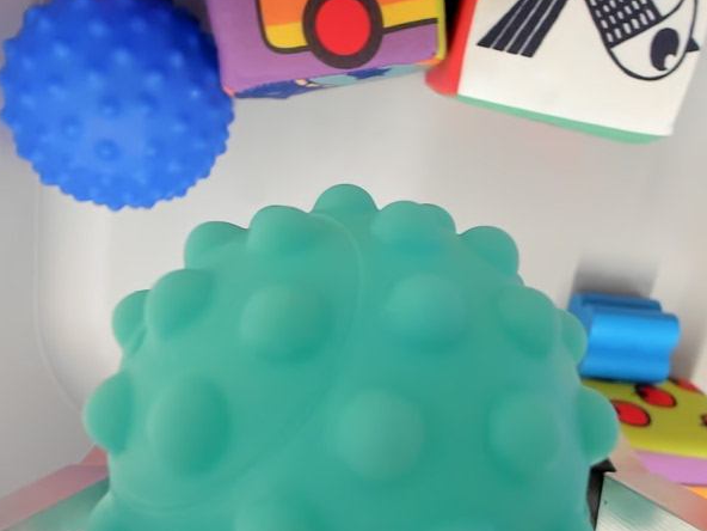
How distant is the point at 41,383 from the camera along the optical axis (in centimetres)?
30.9

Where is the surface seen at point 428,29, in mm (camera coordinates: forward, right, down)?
(199, 25, -77)

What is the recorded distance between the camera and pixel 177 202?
304mm

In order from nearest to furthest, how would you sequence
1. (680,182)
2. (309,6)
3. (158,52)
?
(309,6) < (158,52) < (680,182)

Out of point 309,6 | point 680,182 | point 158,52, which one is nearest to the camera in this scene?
point 309,6

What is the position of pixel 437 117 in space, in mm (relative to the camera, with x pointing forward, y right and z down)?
(285, 40, -70)

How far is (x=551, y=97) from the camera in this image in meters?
0.207

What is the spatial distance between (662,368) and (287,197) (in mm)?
197

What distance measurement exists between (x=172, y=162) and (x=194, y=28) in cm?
5.2

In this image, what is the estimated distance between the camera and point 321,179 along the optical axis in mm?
297

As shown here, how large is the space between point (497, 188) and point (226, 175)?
13.3 centimetres

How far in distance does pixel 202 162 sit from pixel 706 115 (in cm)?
22.8

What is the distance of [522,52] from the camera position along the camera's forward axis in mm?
202

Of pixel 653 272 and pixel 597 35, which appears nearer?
pixel 597 35

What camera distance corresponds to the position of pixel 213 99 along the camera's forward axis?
9.22 inches

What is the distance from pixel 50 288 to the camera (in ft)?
0.991

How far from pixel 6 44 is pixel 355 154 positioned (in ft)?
0.478

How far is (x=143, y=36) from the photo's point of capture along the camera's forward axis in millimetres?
217

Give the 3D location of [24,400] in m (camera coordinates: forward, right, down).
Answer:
(0.300, -0.160, 0.065)

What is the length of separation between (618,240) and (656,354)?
0.190 feet

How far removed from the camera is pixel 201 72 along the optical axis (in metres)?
0.230

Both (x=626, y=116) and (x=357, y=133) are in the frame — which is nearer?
(x=626, y=116)

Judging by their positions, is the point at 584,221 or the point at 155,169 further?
the point at 584,221
